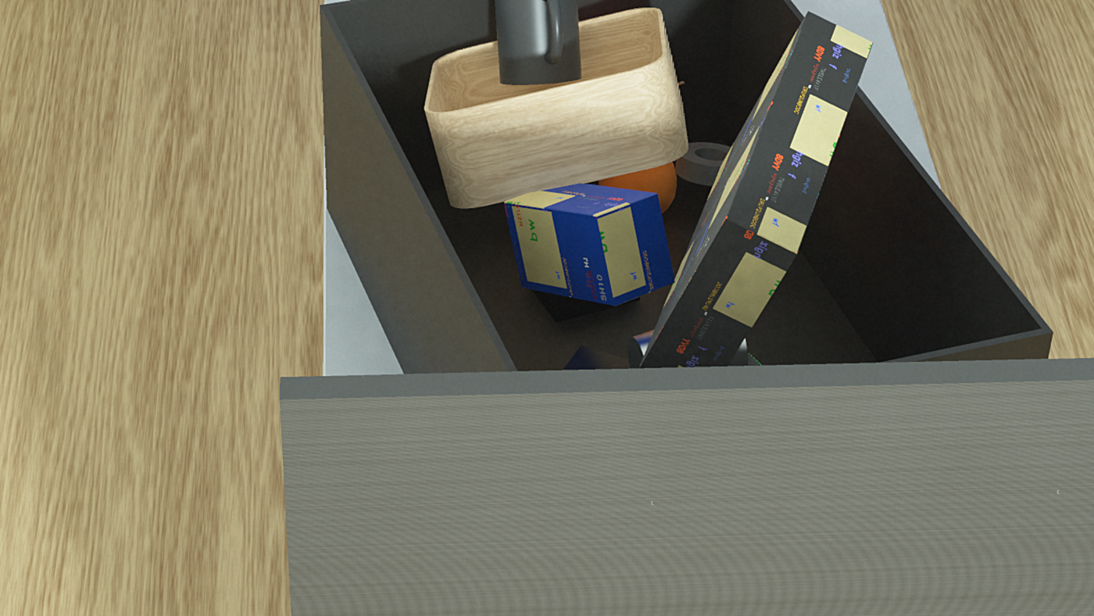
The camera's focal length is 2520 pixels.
Compared to pixel (576, 371), how much farther from the lens is the bin near (559, 117)?
0.61 m
From where this photo was taken, how far away is the box near (760, 200)?
1.84 m
how about pixel (852, 127), is it farther than 5 m from the camera
True or false?
false
Order pixel (919, 507) and pixel (438, 172) by distance to the camera: which is closest?
pixel (919, 507)
pixel (768, 62) further than 4.5 m from cam
True or false?
false
Camera distance of pixel (2, 62)?
3.76 m
How far is pixel (966, 15) from me, looking through this camera?
3.93 m
